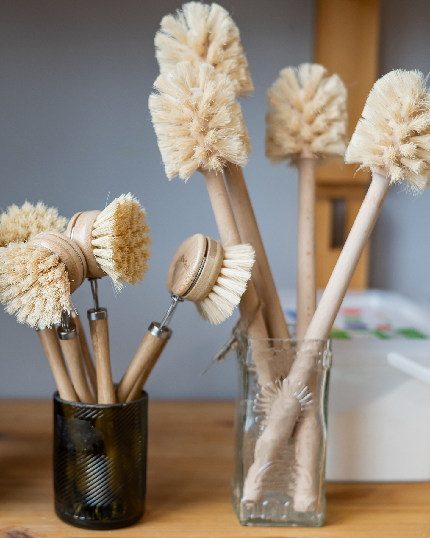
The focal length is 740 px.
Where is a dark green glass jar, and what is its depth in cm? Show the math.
Location: (100, 462)
Edge pixels: (99, 529), (101, 405)
Size in the image = sqrt((101 - 99)**2 + (529 - 405)**2) = 124 px
Physical size ~ 9.0 cm
Distance = focal length * physical size / size in the image = 740 * 9.0 / 124 = 53.7 cm
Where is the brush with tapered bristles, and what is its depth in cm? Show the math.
Location: (116, 260)
Edge pixels: (100, 402), (117, 197)
Size in the image = sqrt((117 - 100)**2 + (402 - 197)**2) = 206 px
Physical size ~ 14.1 cm
Distance = focal length * physical size / size in the image = 740 * 14.1 / 206 = 50.7 cm
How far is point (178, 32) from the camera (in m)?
0.557
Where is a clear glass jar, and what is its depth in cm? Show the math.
Location: (281, 432)
Edge pixels: (278, 526), (285, 340)
Size in the image = sqrt((285 - 278)**2 + (526 - 340)**2) = 186 px
Physical size ~ 13.8 cm
Distance = focal length * physical size / size in the image = 740 * 13.8 / 186 = 54.9 cm
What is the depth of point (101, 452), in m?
0.534
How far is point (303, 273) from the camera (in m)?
0.582
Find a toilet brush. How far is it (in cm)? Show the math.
Location: (230, 60)
Edge pixels: (192, 1), (281, 338)
Size in the image = sqrt((281 - 192)**2 + (338 - 1)**2) = 349 px
Physical size ~ 26.1 cm
Distance = focal length * physical size / size in the image = 740 * 26.1 / 349 = 55.3 cm
